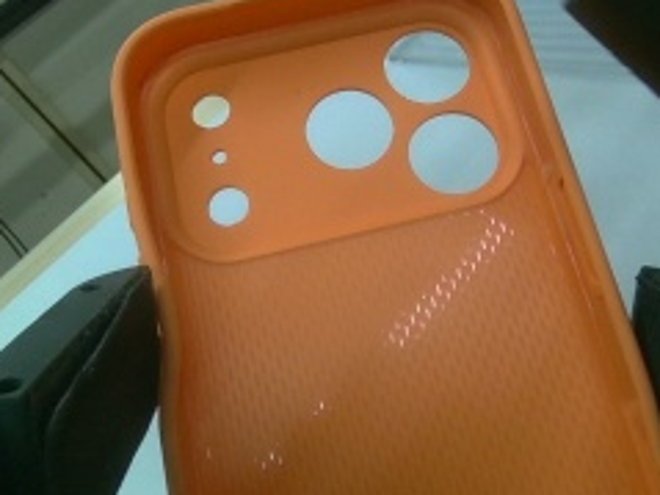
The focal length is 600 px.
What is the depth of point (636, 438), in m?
0.086
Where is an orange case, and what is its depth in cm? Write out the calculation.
Location: (412, 438)
Opposite edges: (163, 334), (605, 269)
Size in pixels = √((605 - 163)² + (334 - 269)²) = 447 px
True size ≈ 6.7 cm
Depth = focal length × true size / size in pixels = 600 × 6.7 / 447 = 9.0 cm
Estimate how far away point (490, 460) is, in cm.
8.8
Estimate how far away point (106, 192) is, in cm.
48.7
